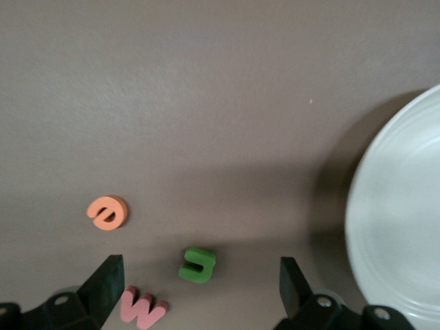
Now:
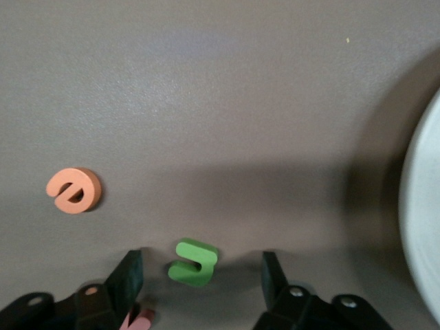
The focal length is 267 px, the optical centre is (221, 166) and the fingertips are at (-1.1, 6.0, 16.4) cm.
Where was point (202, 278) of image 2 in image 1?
[204, 277]
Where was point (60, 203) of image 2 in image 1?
[97, 223]
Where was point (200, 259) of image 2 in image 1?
[203, 263]
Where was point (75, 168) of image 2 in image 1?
[108, 196]
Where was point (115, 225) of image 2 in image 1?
[139, 237]
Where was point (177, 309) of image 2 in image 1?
[184, 299]
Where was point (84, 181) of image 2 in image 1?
[115, 206]
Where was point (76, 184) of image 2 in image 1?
[109, 208]
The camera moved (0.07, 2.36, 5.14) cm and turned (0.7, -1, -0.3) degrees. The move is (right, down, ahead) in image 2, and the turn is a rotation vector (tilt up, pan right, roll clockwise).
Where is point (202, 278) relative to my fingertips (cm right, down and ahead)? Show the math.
Match in image 1: (204, 277)
Lens distortion: small
With the camera's turn undone = (204, 277) rotated by (-0.7, 1, 0.3) degrees = (208, 281)
Shift in x = 208 − 202 = 6 px, too small to triangulate
Depth ≈ 14.9 cm
Right of the camera = (x − centre x) × depth ÷ focal length = (202 − 221) × 14.9 ÷ 267 = -1.1 cm
Down from the camera = (y − centre y) × depth ÷ focal length = (278 − 166) × 14.9 ÷ 267 = 6.3 cm
Offset = (right, down, depth) − fingertips = (-1.1, 6.3, 14.9) − (-1.1, 6.0, 16.4) = (0.0, 0.3, -1.5) cm
Between the fingers? yes
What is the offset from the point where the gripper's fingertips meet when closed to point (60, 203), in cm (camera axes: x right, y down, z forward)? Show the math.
Match in image 1: (97, 223)
Lens distortion: small
With the camera's turn undone = (97, 223) rotated by (-0.7, 1, 0.3) degrees = (102, 225)
Shift in x = 102 − 60 = 42 px
Pixels from centre = 102 − 221 = -119 px
Depth = (focal length × move right − pixels from centre × move ahead) ÷ shift = (267 × 0.07 − (-119) × 5.14) ÷ 42 = (18.69 − (-611.66)) ÷ 42 = 630.35 ÷ 42 = 15.0 cm
Right of the camera ≈ -9.2 cm
Down from the camera ≈ 2.1 cm
Offset = (right, down, depth) − fingertips = (-9.2, 2.1, 15.0) − (-1.1, 6.0, 16.4) = (-8.1, -3.9, -1.4) cm
Between the fingers? no
